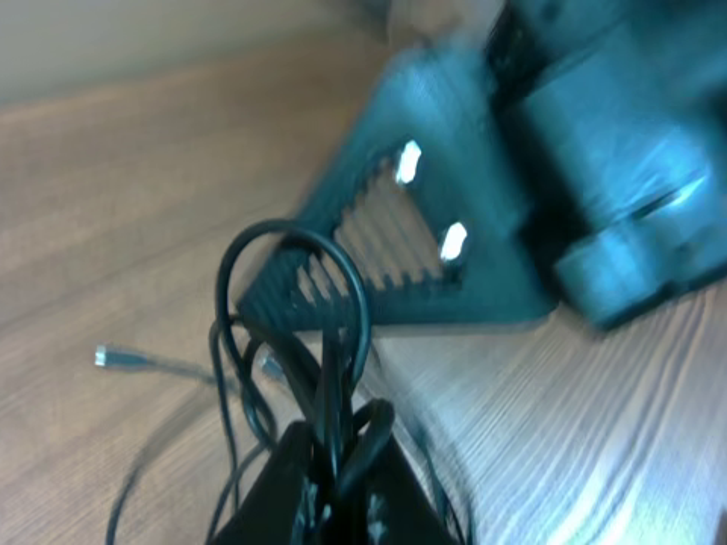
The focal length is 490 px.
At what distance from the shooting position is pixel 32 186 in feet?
1.345

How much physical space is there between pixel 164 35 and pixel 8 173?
0.789 feet

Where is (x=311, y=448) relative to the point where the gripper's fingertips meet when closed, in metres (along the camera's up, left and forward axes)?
(0.003, 0.004, -0.008)

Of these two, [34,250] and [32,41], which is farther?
[32,41]

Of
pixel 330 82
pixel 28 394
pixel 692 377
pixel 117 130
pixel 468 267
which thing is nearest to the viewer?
pixel 468 267

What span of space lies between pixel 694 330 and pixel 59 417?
2.149 ft

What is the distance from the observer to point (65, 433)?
12.19 inches

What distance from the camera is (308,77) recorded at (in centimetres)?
64.4

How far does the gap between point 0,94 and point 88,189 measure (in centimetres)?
14.2

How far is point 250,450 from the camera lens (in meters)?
0.343

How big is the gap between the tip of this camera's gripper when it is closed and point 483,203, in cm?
5.9

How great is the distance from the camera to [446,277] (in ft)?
0.401

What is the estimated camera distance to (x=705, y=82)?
0.320 feet

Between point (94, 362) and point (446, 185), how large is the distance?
12.81 inches

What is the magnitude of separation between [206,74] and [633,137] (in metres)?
0.589

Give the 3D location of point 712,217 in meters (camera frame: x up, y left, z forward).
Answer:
(0.009, -0.056, 0.081)

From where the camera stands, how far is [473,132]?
106 mm

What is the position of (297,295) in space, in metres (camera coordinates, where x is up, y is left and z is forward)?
(-0.007, 0.019, 0.137)

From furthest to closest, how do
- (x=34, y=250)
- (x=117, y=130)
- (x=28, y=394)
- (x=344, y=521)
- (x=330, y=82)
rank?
1. (x=330, y=82)
2. (x=117, y=130)
3. (x=34, y=250)
4. (x=28, y=394)
5. (x=344, y=521)

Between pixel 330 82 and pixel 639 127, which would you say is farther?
pixel 330 82

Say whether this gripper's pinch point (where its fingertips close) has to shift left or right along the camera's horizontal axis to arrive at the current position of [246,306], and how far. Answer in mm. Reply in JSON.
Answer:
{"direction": "left", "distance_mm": 29}

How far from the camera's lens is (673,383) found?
526 millimetres

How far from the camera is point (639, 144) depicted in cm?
8.2

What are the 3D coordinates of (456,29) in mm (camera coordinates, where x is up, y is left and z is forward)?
(380, -145, 773)

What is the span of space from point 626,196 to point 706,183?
0.011m

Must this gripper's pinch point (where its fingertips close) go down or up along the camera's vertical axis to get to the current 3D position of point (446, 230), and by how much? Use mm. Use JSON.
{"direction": "up", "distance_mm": 44}

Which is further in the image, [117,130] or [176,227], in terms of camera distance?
[117,130]
